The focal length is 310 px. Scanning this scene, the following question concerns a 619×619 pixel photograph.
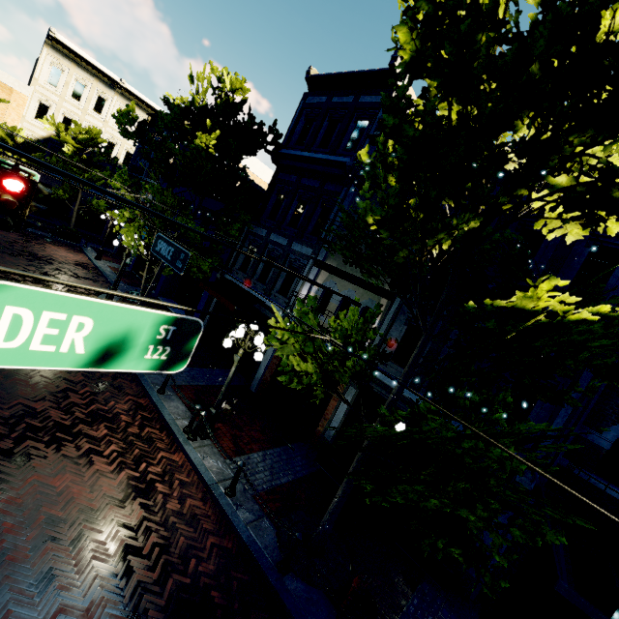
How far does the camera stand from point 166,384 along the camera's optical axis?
10.1 meters

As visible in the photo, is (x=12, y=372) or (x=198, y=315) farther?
(x=198, y=315)

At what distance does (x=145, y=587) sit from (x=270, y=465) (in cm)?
434

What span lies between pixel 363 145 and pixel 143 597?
47.2 feet

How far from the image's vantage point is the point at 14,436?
6.46 m

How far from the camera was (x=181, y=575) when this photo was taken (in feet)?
17.8

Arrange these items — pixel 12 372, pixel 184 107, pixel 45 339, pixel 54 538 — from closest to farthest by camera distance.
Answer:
pixel 45 339, pixel 54 538, pixel 12 372, pixel 184 107

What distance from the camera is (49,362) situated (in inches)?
71.1

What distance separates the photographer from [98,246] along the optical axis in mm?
25578

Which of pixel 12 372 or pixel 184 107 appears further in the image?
pixel 184 107

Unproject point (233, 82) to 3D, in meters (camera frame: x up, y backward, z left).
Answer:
(8.30, -11.33, 2.78)

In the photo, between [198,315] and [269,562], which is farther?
[198,315]

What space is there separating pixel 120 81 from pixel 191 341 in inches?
1398

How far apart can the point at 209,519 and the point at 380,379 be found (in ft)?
19.4

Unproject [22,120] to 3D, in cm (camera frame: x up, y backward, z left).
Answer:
(1496, -2448, 2269)

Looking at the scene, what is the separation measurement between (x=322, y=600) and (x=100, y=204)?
1058 inches

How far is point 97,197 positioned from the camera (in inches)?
1156

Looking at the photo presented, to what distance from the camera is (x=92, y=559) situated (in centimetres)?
505

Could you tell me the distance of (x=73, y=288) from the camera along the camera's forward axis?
49.9 ft

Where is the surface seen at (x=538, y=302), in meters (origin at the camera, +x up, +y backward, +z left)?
(0.09, -3.74, -2.77)

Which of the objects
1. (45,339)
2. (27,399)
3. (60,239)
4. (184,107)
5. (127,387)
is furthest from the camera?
(60,239)

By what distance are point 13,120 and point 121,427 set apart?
29.1m

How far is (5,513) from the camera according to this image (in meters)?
5.11
